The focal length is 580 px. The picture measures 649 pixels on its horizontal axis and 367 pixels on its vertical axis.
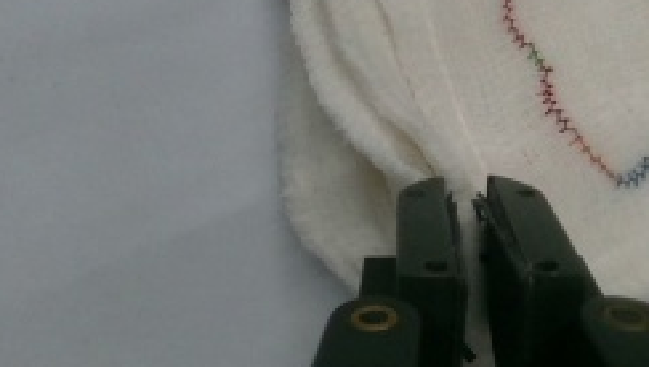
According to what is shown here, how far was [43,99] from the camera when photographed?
13.8 cm

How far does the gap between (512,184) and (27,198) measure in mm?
99

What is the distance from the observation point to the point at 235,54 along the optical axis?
143 mm

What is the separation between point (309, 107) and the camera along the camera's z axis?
11.5 cm

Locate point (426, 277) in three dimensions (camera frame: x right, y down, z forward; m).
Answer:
(0.013, 0.012, 0.072)

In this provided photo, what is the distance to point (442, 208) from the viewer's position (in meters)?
0.09

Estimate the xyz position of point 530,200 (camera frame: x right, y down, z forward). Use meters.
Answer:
(0.032, 0.003, 0.087)

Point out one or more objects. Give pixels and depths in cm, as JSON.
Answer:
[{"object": "cloth", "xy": [642, 46], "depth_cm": 11.7}]

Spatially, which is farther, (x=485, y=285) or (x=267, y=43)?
(x=267, y=43)

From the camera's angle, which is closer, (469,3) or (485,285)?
(485,285)

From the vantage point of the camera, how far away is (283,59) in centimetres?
14.3

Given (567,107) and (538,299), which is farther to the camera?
(567,107)

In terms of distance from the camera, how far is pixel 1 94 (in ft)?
0.45

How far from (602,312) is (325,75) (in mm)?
67

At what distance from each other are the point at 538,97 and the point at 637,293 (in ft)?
0.14

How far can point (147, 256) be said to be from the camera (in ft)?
0.41

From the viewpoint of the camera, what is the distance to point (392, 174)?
99 mm
